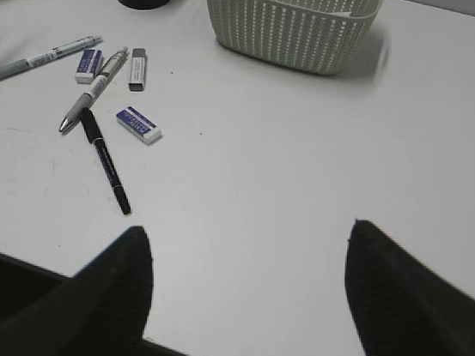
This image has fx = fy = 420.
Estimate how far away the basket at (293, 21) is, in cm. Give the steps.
Real size ≈ 18.5 cm
Edges: (212, 26), (370, 26)
Apparent size = 370 − 212 = 158 px
Depth = focal length × real size ÷ apparent size = 420 × 18.5 ÷ 158 = 49.2 cm
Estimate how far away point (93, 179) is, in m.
0.395
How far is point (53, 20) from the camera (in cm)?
53.9
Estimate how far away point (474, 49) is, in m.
0.569
